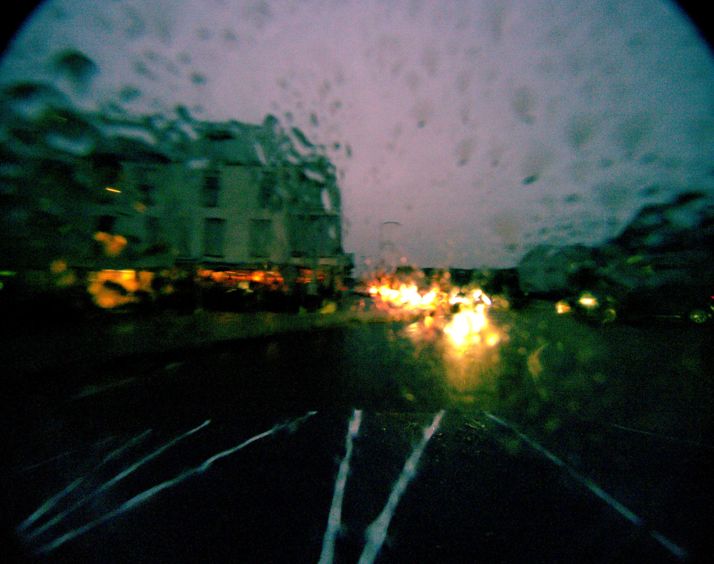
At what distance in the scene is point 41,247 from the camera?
1477 cm

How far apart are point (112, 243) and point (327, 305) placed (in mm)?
14447

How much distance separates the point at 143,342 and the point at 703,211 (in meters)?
54.6

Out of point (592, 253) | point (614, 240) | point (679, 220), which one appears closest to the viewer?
point (679, 220)

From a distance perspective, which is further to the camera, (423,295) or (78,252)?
(423,295)

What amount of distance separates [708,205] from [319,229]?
47.9 meters

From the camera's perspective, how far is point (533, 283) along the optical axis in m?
48.4

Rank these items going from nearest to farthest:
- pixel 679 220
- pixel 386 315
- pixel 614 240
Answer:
pixel 386 315 → pixel 679 220 → pixel 614 240

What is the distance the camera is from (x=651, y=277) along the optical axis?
30960 millimetres

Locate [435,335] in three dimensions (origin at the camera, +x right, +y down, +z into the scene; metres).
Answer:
(2.52, 1.65, 8.23)

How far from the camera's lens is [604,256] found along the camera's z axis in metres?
43.7

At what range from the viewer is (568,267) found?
41205mm

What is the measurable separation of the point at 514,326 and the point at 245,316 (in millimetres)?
12098

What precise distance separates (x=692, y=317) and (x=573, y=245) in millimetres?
47937

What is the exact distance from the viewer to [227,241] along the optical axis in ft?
52.0

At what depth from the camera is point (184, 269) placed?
1613 cm

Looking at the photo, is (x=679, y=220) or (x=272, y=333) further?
(x=679, y=220)

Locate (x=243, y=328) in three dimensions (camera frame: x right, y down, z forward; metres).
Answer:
(-4.00, 1.53, 8.69)

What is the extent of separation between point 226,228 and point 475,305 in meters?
16.7

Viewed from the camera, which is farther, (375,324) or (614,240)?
(614,240)

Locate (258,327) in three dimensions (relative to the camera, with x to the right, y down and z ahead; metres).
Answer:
(-3.60, 1.54, 9.05)

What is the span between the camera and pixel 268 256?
634 inches

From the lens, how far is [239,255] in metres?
15.9
